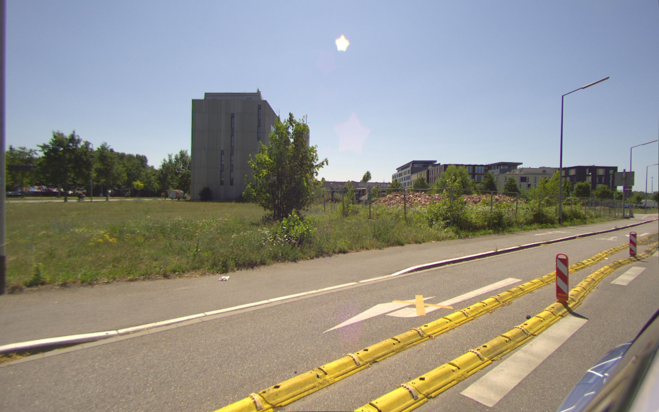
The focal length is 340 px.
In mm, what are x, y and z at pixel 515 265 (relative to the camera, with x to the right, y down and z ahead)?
(4568, 1474, 8197)

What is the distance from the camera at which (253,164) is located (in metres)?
16.9

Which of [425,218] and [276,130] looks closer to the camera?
[425,218]

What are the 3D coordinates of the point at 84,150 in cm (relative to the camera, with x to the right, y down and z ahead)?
(-3647, -751, 5159)

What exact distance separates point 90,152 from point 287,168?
51.6 meters

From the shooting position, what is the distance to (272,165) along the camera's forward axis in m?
17.5

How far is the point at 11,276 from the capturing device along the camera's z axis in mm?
5230

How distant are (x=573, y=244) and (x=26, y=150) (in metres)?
97.0

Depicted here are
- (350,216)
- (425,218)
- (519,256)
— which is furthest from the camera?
(350,216)

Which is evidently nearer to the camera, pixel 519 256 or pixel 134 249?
pixel 134 249

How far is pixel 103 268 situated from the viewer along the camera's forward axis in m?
6.48

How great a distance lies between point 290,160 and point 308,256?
8949mm

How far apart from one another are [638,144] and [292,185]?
46.5m

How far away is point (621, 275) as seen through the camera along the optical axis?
720cm

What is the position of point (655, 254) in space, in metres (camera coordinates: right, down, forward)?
(10.04, 1.52, 10.36)

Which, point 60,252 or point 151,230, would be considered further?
point 151,230

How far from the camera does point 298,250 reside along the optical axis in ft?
27.1

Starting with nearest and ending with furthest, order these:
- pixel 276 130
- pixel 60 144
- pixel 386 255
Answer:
pixel 386 255 < pixel 276 130 < pixel 60 144

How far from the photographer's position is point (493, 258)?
9178 mm

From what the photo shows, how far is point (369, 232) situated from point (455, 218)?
4.76 m

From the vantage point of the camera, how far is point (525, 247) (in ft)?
38.6

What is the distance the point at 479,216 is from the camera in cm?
1611

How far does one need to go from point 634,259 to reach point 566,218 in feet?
56.4
